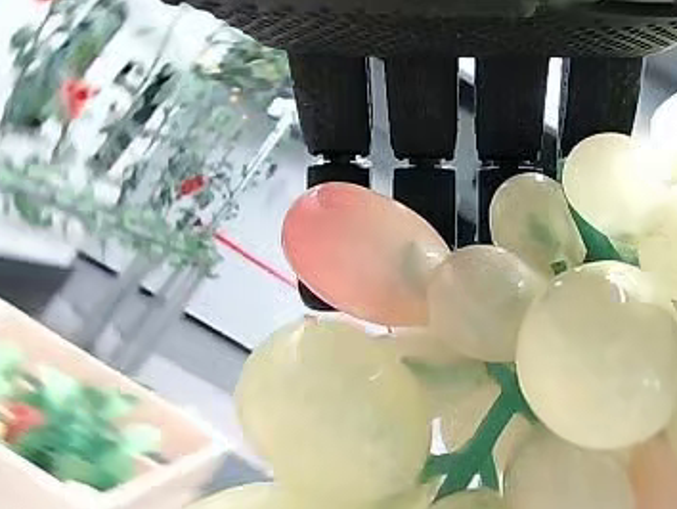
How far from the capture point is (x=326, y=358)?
8.5cm

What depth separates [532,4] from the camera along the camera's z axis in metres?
0.06

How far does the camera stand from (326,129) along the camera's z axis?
0.373ft

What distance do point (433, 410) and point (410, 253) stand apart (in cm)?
2.4

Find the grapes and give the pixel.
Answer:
(523, 460)

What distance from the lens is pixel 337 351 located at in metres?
0.09

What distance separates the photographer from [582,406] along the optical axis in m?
0.07

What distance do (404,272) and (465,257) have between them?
10 millimetres

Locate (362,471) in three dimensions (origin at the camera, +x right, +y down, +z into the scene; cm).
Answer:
(0.3, 2.8, 7.9)

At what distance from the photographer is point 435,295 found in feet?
0.28

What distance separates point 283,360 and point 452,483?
0.03 meters

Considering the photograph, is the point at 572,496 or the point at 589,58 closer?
the point at 572,496

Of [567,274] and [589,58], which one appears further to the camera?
[589,58]

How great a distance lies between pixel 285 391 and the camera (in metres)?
0.08

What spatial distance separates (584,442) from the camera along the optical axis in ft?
0.23

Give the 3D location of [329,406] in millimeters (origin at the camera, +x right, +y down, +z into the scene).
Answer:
(-1, 20, 82)
